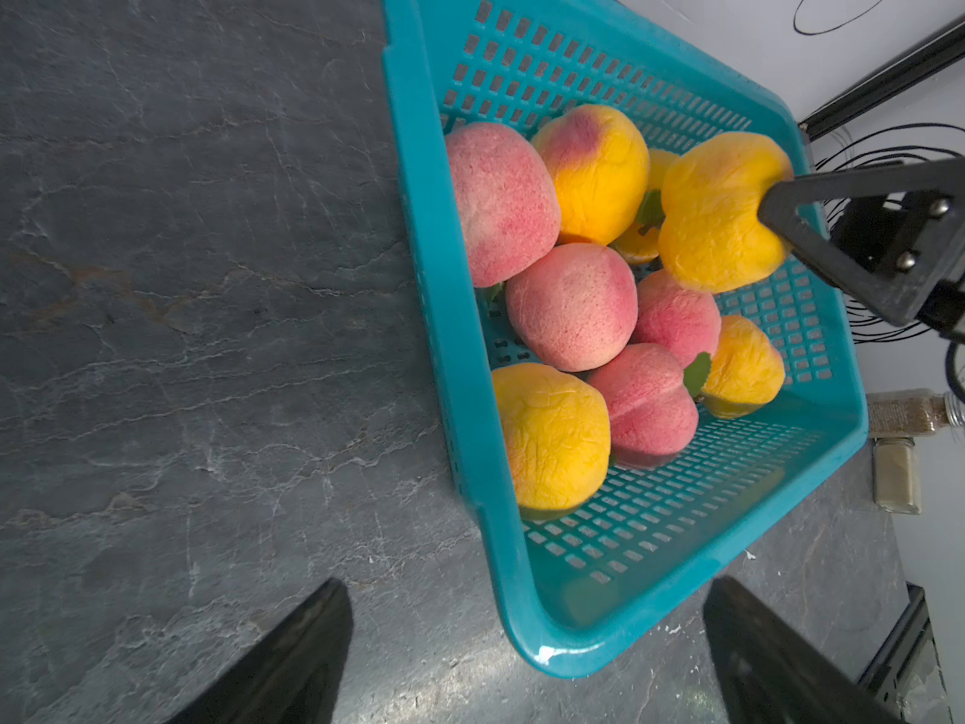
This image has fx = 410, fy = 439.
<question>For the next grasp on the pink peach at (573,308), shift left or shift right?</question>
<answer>Right.</answer>
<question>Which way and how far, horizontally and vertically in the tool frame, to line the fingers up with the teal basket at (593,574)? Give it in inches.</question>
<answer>Right: 1.0 in, down: 2.1 in.</answer>
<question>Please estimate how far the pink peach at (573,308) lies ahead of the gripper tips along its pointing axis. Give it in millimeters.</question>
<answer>About 141 mm.</answer>
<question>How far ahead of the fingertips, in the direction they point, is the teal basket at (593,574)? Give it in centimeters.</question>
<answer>About 4.7 cm.</answer>
